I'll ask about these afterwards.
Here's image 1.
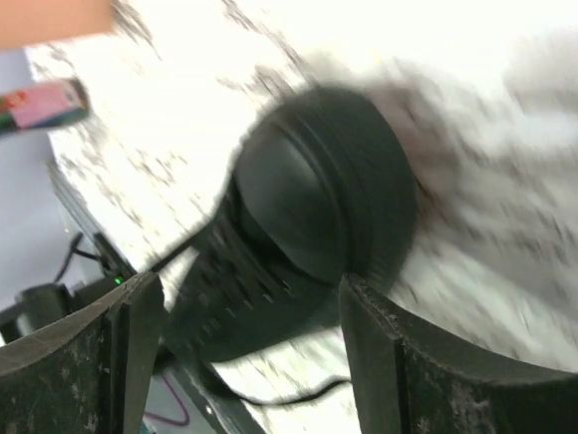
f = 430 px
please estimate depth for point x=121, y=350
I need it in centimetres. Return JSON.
{"result_cm": 10.3}
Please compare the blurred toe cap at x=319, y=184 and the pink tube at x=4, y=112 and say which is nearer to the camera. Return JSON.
{"result": "blurred toe cap"}
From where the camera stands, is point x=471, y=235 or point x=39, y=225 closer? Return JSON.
{"result": "point x=471, y=235"}
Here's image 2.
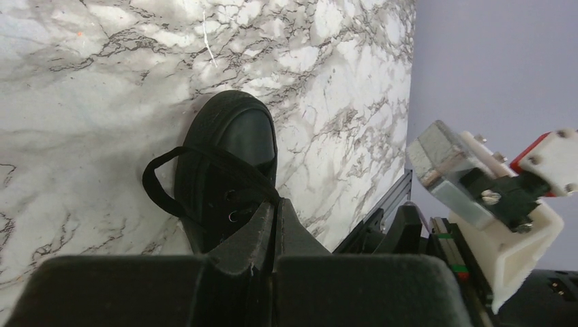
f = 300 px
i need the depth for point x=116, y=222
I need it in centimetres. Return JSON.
{"result_cm": 18.6}
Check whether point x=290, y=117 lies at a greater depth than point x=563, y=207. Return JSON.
{"result": false}
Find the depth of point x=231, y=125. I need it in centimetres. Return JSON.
{"result_cm": 19.5}
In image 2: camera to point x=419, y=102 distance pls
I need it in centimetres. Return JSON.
{"result_cm": 70.1}
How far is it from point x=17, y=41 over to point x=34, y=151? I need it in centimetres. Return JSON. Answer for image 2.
{"result_cm": 5.2}
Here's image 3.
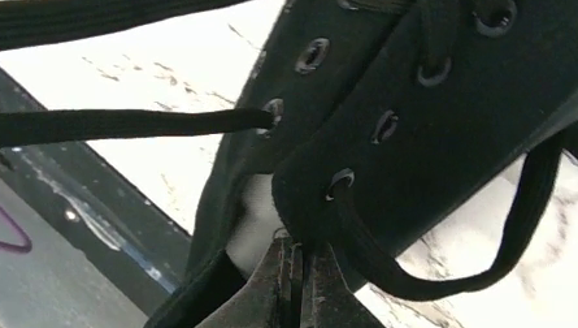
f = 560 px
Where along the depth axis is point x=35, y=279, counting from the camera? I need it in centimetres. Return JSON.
{"result_cm": 57.4}
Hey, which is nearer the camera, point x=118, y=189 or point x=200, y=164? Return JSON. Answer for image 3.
{"result": "point x=200, y=164"}
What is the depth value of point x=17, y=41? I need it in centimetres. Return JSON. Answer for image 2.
{"result_cm": 13.6}
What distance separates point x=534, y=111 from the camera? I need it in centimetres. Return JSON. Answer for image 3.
{"result_cm": 12.3}
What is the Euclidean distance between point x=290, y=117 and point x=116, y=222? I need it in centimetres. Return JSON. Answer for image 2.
{"result_cm": 19.6}
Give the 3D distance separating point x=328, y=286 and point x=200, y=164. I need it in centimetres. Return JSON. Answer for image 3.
{"result_cm": 20.0}
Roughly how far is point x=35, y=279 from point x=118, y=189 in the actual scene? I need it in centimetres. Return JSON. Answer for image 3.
{"result_cm": 26.9}
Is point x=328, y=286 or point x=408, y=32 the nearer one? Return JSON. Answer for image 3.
{"result": "point x=328, y=286"}
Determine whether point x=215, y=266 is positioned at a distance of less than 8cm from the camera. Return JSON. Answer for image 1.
{"result": false}
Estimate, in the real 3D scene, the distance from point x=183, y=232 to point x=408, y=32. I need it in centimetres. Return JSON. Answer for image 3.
{"result_cm": 24.6}
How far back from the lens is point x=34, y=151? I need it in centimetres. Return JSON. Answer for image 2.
{"result_cm": 14.7}
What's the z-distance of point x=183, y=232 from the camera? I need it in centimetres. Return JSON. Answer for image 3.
{"result_cm": 34.5}
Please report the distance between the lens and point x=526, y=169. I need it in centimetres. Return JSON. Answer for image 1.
{"result_cm": 13.1}
